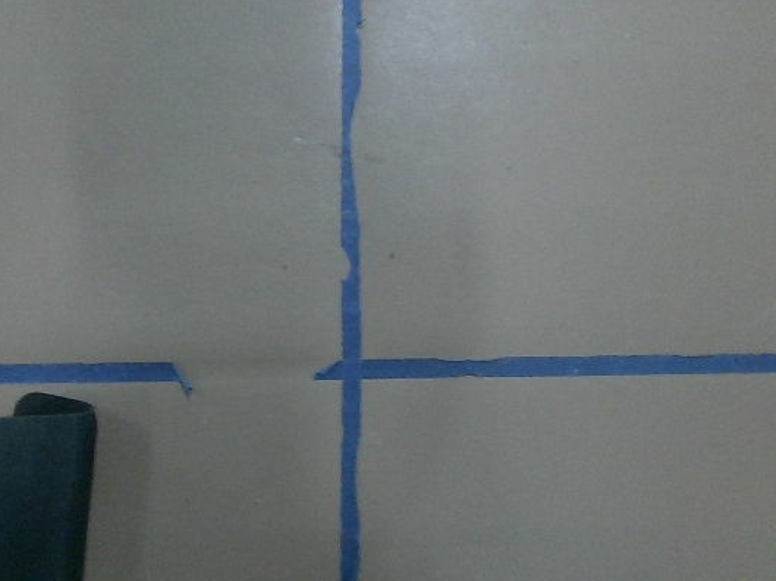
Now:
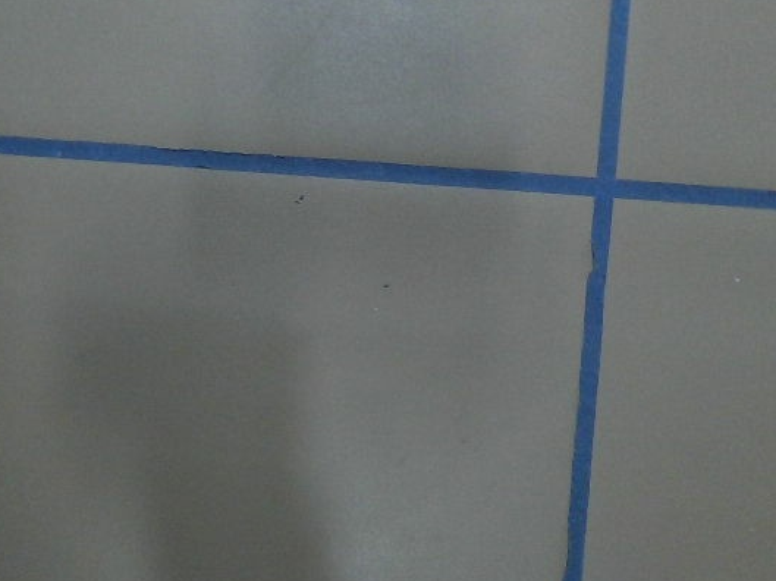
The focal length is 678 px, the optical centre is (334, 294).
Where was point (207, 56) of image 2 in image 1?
[721, 255]
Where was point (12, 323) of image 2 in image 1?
[544, 558]
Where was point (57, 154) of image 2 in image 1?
[575, 372]
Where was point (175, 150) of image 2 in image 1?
[699, 357]
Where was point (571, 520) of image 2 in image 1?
out of view
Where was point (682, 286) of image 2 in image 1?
out of view
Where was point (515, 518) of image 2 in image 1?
out of view
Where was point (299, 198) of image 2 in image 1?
out of view
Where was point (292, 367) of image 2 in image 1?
out of view
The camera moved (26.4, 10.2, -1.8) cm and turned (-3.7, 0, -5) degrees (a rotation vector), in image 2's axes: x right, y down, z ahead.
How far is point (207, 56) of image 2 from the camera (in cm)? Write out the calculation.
In image 1: (721, 255)
Lens distortion: small
Corrected for the turn = (721, 255) rotated by (3.7, 0, 5) degrees = (726, 245)
Parallax in x = 726 − 207 = 519 px
Pixels from centre = 726 − 334 = 392 px
Depth = (focal length × move right − pixels from centre × move ahead) ÷ parallax = (678 × 26.4 − 392 × (-1.8)) ÷ 519 = (17899.2 − (-705.6)) ÷ 519 = 18604.8 ÷ 519 = 35.8 cm
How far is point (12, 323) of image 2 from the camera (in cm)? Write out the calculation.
In image 1: (544, 558)
Lens distortion: small
Corrected for the turn = (544, 558) rotated by (3.7, 0, 5) degrees = (518, 526)
Parallax in x = 518 − 12 = 506 px
Pixels from centre = 518 − 334 = 184 px
Depth = (focal length × move right − pixels from centre × move ahead) ÷ parallax = (678 × 26.4 − 184 × (-1.8)) ÷ 506 = (17899.2 − (-331.2)) ÷ 506 = 18230.4 ÷ 506 = 36.0 cm
